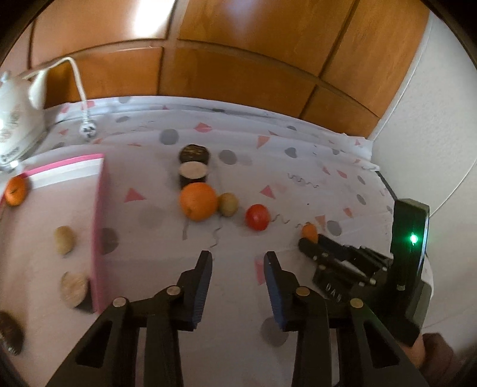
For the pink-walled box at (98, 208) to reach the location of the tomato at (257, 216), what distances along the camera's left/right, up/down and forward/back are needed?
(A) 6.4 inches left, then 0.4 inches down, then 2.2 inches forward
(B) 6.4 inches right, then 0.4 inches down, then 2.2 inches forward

(B) 6.4 inches right, then 0.4 inches down, then 2.2 inches forward

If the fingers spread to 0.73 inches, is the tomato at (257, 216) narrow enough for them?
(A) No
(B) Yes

(A) No

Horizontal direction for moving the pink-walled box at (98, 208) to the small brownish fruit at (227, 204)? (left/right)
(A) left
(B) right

(B) right

